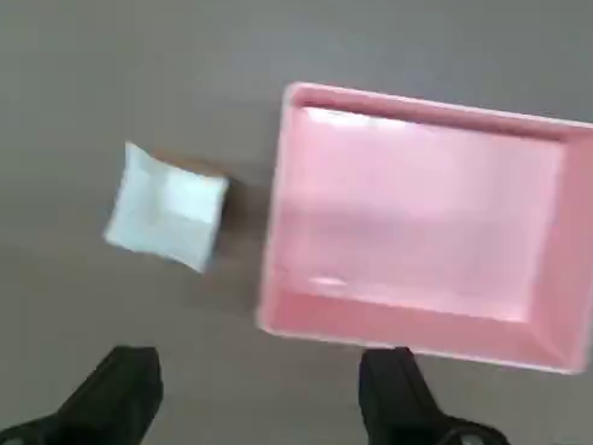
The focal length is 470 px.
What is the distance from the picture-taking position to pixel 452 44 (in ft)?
1.65

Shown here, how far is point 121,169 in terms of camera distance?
535 mm

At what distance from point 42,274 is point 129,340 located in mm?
132

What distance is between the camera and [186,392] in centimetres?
58.6

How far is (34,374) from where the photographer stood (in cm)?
58.6

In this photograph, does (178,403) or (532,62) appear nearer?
(532,62)

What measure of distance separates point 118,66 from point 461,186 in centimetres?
40.8

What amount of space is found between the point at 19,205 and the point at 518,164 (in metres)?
0.58

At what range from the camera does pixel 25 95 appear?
20.54 inches

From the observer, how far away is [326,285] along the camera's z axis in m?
0.55

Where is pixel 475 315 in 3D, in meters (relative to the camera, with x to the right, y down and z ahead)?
(0.212, 0.110, 0.557)

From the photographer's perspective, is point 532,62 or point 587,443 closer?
point 532,62

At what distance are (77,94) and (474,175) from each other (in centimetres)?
45.8

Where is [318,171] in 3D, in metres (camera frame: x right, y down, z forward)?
(0.025, -0.058, 0.530)

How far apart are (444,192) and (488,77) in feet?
0.44

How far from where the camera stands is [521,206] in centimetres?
53.2

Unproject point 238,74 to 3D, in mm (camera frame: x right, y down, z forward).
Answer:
(-65, -165, 513)

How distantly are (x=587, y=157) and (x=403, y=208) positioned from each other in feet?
0.64

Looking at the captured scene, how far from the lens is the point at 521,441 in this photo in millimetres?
589

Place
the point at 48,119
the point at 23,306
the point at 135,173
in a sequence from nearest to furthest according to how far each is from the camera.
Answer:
1. the point at 135,173
2. the point at 48,119
3. the point at 23,306

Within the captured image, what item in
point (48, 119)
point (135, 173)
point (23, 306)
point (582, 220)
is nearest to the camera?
point (135, 173)

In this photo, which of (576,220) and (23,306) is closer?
(576,220)

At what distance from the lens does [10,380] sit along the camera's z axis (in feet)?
1.93
